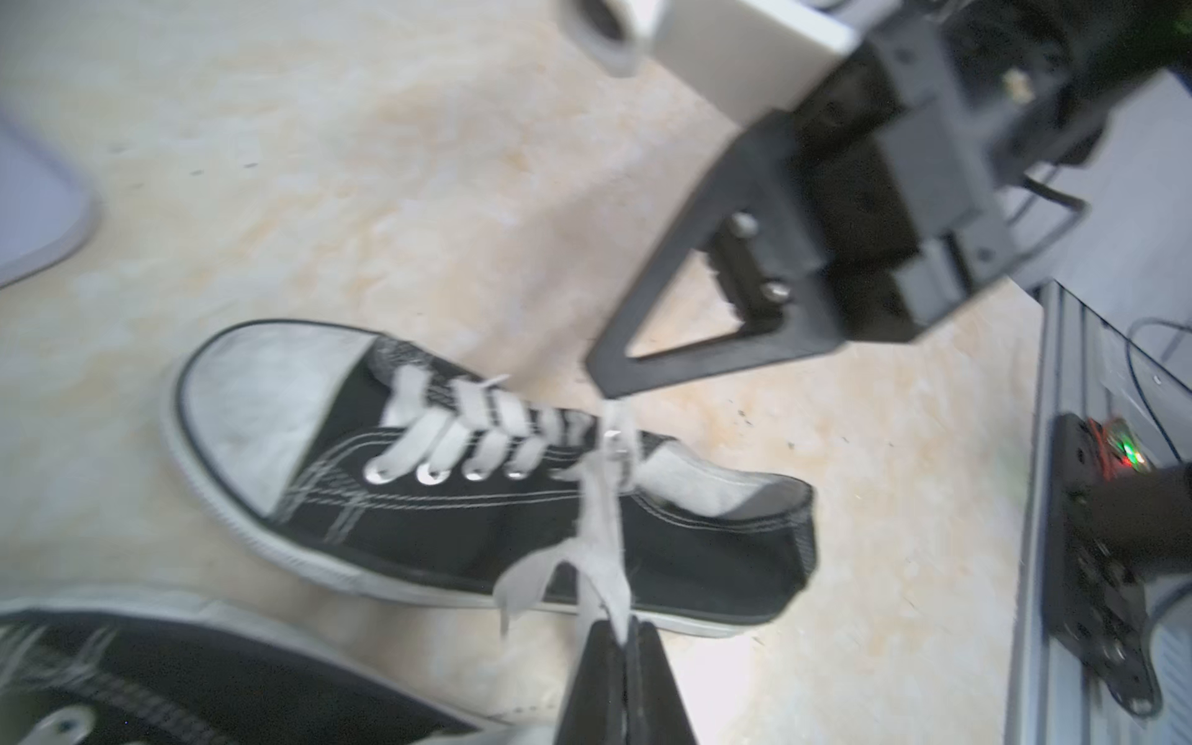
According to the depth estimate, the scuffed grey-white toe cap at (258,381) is 5.9 in from the camera.
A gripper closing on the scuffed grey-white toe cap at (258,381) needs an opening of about 2.1 in.
